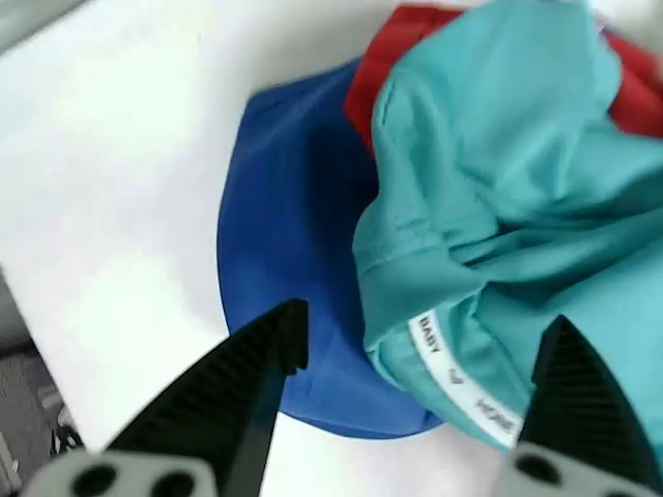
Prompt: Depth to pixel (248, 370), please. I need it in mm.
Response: 103

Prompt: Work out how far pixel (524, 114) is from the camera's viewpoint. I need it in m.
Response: 0.139

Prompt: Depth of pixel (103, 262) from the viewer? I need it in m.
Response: 0.225

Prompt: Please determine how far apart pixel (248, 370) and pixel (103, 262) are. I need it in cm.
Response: 15.3

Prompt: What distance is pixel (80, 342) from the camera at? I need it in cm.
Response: 22.4

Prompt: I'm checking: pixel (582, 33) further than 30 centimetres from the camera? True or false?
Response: false

